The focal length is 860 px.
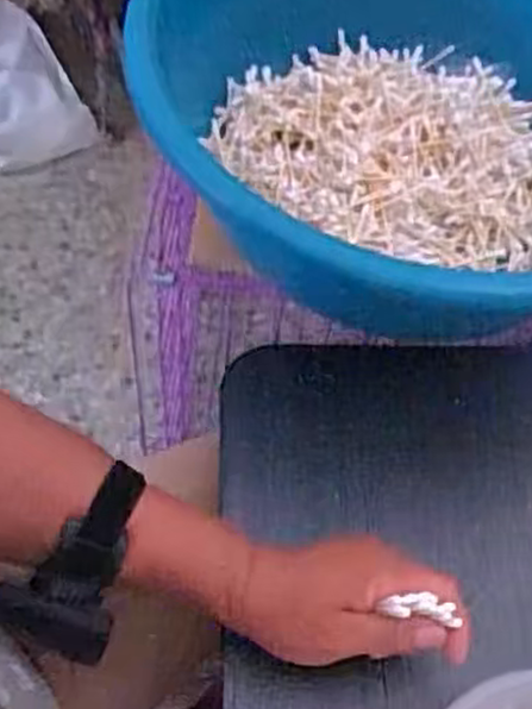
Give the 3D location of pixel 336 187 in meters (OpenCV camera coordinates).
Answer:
(0.050, -0.118, 0.630)

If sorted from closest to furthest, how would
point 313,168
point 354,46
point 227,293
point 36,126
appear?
point 313,168, point 354,46, point 227,293, point 36,126

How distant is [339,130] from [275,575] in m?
0.356

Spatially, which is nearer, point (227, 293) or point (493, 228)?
point (493, 228)

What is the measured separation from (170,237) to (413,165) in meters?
0.644

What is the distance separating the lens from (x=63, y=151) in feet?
4.323

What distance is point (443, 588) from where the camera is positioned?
17.57 inches

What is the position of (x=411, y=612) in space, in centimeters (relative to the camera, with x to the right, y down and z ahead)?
(7.6, 13.5, 44.2)

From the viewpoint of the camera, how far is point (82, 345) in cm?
120.6

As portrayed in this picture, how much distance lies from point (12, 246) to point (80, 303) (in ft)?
0.462

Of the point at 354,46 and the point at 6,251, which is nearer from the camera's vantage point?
the point at 354,46

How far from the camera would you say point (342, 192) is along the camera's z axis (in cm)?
62.9

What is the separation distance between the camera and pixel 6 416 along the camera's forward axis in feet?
1.466

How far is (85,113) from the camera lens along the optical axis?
4.420ft

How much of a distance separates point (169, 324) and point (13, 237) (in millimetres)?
267

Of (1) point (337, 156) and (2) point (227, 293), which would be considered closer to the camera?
(1) point (337, 156)

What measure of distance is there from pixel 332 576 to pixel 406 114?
37.6 centimetres

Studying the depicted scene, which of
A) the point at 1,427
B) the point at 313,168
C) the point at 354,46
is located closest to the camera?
the point at 1,427

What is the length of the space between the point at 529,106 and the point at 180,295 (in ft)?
1.958

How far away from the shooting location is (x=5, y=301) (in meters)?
1.209

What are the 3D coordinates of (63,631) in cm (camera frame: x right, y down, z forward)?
(-11.6, 15.9, 48.1)

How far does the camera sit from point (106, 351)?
1.203 meters

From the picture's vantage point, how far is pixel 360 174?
0.641 metres
